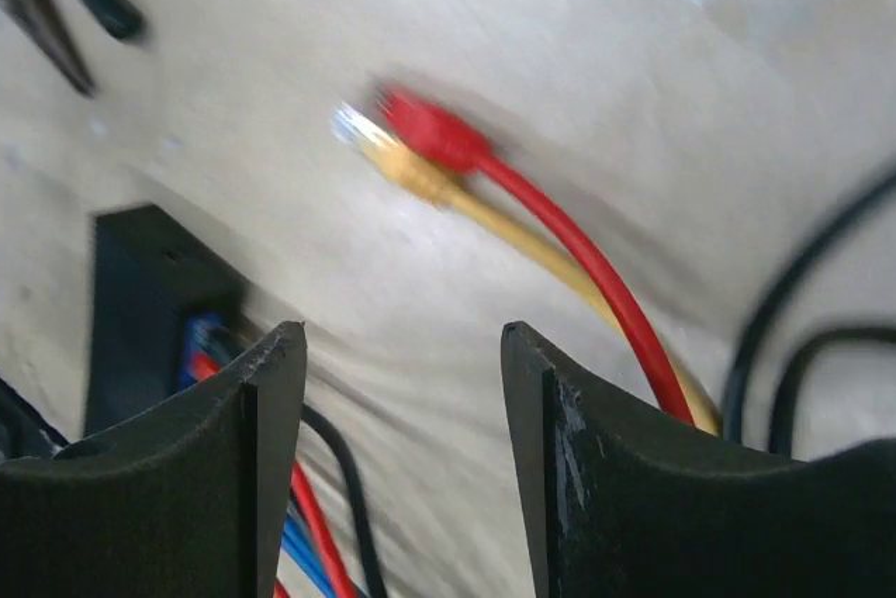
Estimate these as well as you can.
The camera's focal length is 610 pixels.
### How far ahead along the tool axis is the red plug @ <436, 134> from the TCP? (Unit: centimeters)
Roughly 5.8 centimeters.

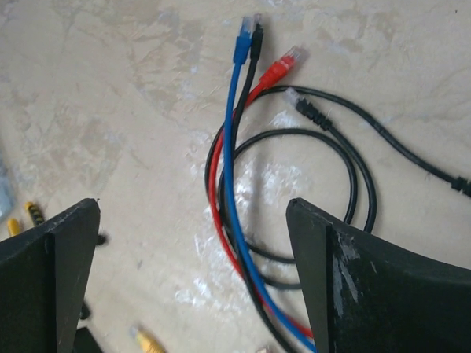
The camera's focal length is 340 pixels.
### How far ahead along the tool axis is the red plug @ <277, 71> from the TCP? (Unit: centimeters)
Roughly 17.3 centimeters.

